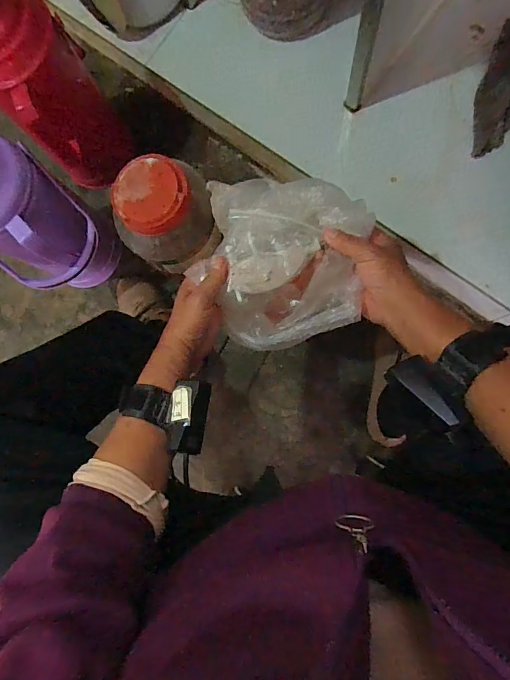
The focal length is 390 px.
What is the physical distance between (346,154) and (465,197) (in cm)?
20.8

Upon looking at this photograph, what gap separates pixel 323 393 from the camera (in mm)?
758

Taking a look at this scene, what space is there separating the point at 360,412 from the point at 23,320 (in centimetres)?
71.8

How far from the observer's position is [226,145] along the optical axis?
78.8cm

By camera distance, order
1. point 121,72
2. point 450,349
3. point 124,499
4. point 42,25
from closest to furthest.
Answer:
point 124,499
point 450,349
point 42,25
point 121,72

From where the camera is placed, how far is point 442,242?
2.229 ft

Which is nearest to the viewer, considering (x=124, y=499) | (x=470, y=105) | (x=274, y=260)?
(x=124, y=499)

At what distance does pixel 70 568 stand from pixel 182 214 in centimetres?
48.0

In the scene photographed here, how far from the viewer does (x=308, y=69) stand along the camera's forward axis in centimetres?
84.4

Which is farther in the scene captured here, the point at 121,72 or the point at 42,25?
the point at 121,72

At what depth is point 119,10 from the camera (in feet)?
2.323

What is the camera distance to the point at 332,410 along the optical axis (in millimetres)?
752

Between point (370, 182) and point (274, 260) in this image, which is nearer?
point (274, 260)

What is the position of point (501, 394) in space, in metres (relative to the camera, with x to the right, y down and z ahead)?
(0.191, 0.043, 0.322)

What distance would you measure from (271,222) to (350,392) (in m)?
0.420

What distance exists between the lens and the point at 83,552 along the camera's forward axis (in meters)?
0.286

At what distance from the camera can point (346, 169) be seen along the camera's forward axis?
2.371ft

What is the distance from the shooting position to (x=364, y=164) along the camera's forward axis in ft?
2.342

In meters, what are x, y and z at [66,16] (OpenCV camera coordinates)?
(-0.369, -0.630, 0.768)

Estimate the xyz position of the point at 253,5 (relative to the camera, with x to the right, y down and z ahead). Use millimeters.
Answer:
(-4, -537, 658)

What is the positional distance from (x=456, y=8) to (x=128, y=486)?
0.876m

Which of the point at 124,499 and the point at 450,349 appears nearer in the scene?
the point at 124,499

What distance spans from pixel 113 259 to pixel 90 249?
0.155 m
